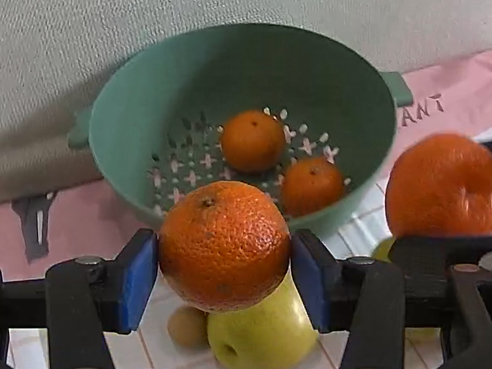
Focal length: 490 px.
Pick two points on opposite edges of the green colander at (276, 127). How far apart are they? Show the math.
Real span ≈ 20.1 cm
Endpoints: (76, 121), (394, 132)
Apparent span = √((394 − 76)² + (132 − 121)²) = 318 px
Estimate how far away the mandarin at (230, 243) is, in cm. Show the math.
Real span ≈ 3.9 cm
Endpoints: (168, 282), (280, 212)
Apparent span = √((280 − 168)² + (282 − 212)²) = 132 px
Depth = focal length × real span / apparent span = 490 × 3.9 / 132 = 14.5 cm
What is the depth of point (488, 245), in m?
0.13
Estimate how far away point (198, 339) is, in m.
0.26
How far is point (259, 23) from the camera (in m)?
0.38
